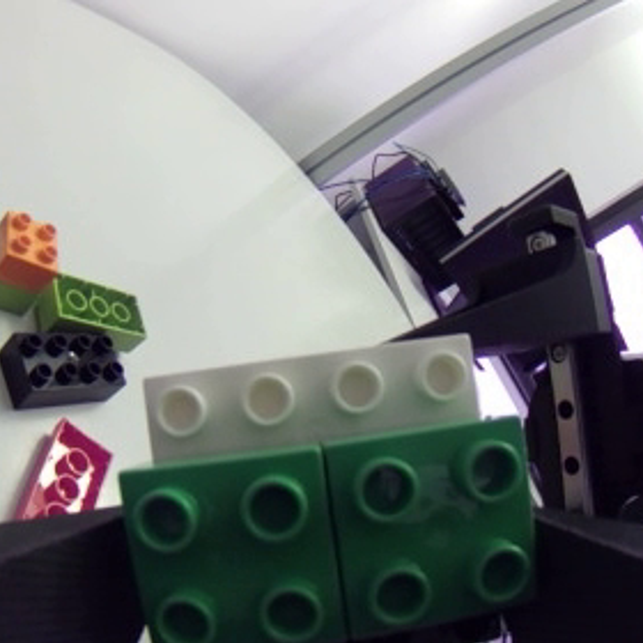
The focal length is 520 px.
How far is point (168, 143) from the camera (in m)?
0.523
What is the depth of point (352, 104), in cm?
127.0
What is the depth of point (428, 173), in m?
1.433
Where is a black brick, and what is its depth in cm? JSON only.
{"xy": [60, 363], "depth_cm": 23.1}
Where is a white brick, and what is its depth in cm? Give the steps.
Position in the image: (311, 396)
Edges: (147, 422), (475, 376)
Span in the image = √((475 − 147)² + (422 − 376)²) = 331 px
True span ≈ 5.9 cm
Distance from the camera = focal length × true span ÷ span in the image = 520 × 5.9 ÷ 331 = 9.3 cm
